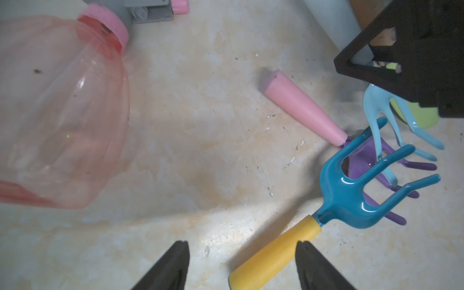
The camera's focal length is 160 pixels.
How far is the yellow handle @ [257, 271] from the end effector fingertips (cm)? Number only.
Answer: 7.5
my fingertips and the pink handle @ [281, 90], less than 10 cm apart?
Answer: no
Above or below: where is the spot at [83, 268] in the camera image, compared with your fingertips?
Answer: below
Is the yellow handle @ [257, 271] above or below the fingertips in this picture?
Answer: below
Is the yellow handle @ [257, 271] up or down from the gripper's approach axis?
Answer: down
